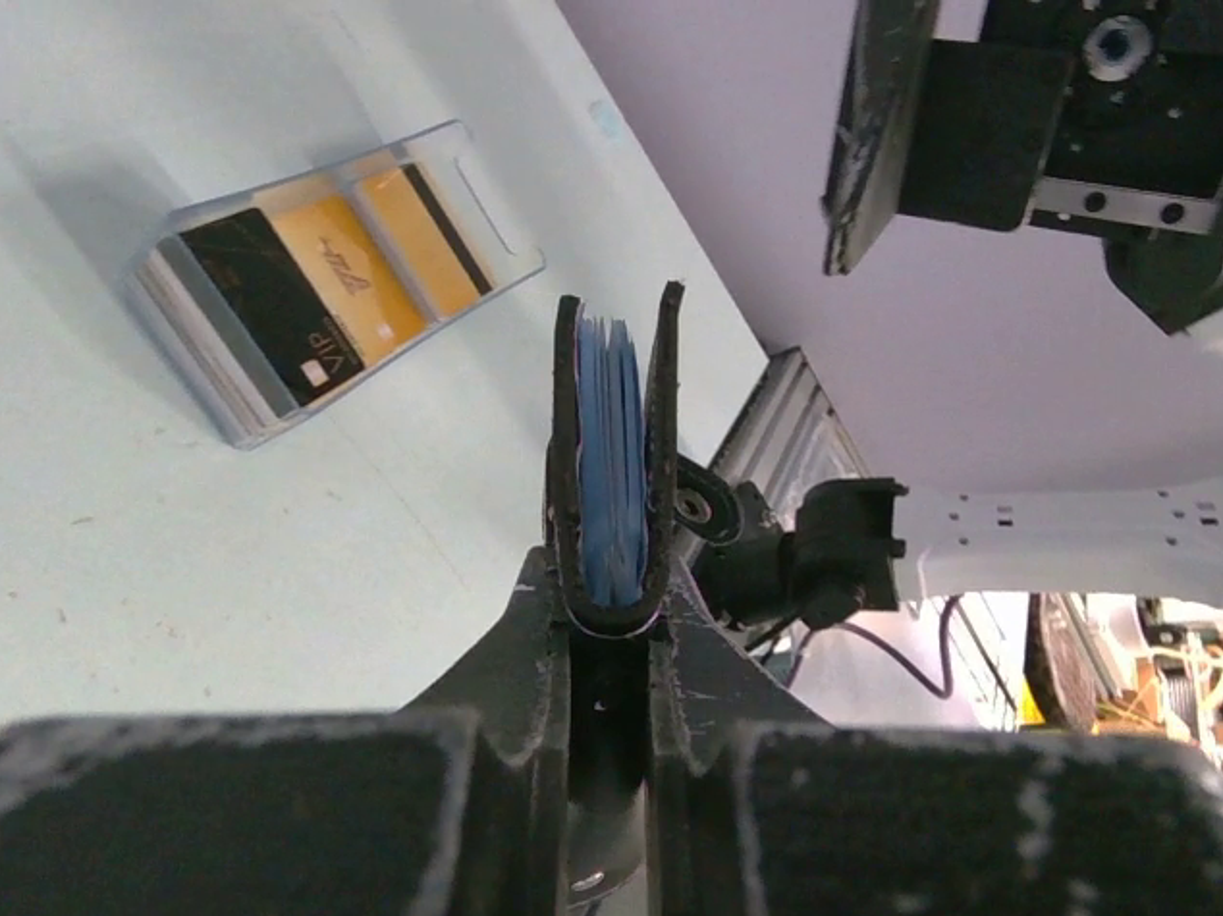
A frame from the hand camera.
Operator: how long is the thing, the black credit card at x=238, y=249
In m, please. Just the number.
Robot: 0.084
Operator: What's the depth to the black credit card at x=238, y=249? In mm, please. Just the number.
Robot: 350
